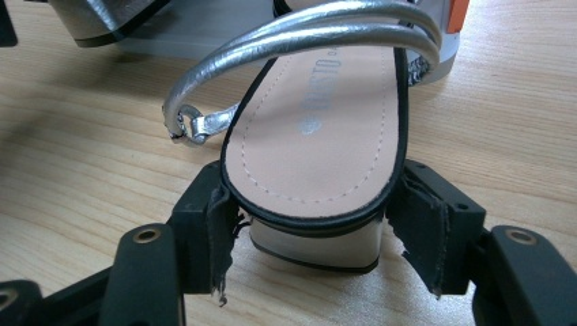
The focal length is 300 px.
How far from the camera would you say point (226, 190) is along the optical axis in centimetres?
7.8

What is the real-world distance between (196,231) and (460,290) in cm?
6.3

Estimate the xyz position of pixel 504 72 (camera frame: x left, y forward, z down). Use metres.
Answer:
(-0.114, 0.155, -0.047)

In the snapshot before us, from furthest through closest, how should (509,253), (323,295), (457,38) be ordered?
1. (457,38)
2. (323,295)
3. (509,253)

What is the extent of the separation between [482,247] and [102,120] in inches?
7.83

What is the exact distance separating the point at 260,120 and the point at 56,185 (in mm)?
140

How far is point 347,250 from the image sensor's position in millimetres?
85

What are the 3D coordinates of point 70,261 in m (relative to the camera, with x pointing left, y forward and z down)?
(0.097, 0.131, 0.044)

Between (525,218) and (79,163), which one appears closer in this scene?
(525,218)

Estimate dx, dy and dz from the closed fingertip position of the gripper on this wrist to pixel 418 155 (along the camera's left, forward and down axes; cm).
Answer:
(-5.1, 2.2, -1.0)

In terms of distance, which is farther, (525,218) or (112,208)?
(112,208)

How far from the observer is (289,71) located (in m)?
0.090

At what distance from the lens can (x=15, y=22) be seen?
0.270 meters

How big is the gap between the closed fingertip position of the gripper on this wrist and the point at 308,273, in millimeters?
36

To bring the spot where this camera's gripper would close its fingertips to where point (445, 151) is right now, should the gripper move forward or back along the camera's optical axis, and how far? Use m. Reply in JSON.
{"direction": "forward", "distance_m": 0.022}

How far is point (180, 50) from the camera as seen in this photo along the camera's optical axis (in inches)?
7.85

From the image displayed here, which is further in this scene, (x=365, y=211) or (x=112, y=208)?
(x=112, y=208)

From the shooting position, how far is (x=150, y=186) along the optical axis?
14.7cm

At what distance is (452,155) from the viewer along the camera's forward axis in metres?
0.132

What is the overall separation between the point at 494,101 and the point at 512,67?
0.028m

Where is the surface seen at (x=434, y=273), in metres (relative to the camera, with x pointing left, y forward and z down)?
(-0.035, 0.071, 0.027)

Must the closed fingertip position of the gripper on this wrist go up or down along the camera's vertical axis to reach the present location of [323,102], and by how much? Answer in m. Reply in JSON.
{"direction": "up", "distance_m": 0.023}

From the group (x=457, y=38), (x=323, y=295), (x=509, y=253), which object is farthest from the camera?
(x=457, y=38)

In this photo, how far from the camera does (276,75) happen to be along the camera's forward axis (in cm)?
9.0

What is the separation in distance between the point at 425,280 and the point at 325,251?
0.027 metres

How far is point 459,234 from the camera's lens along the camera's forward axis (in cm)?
6.5

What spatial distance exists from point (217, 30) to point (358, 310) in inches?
7.31
